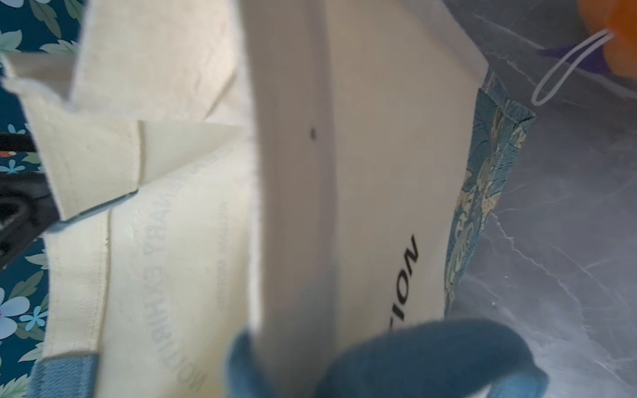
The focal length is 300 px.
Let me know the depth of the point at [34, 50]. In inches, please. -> 19.8 in
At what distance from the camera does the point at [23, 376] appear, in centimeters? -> 53.3 cm
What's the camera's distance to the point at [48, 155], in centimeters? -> 14.1 cm
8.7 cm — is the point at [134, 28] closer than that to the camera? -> Yes
